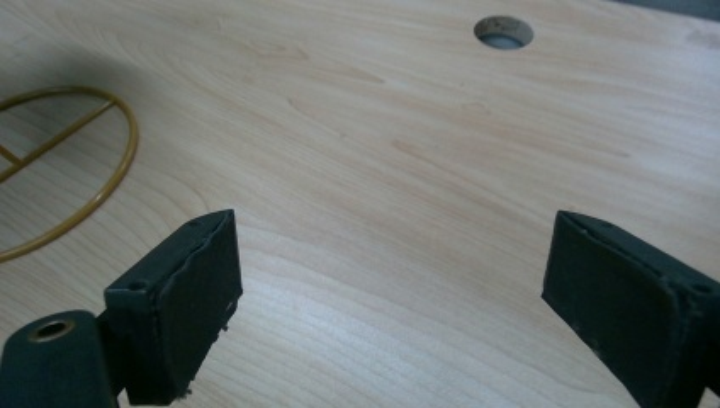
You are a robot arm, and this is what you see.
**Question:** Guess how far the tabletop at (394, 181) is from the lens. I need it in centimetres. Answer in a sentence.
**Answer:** The tabletop at (394, 181) has a depth from the camera of 23.8 centimetres.

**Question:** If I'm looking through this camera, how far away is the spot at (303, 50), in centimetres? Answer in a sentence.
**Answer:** The spot at (303, 50) lies at roughly 32.1 centimetres from the camera.

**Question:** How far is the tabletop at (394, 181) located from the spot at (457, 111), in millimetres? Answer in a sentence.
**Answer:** The Euclidean distance from the tabletop at (394, 181) to the spot at (457, 111) measures 79 millimetres.

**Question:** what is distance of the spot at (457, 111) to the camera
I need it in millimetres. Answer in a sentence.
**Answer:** The range from the camera to the spot at (457, 111) is 269 millimetres.

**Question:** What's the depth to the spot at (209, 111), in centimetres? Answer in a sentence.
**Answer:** Along the camera's viewing axis, the spot at (209, 111) is 28.4 centimetres out.

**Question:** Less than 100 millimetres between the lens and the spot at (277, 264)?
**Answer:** No

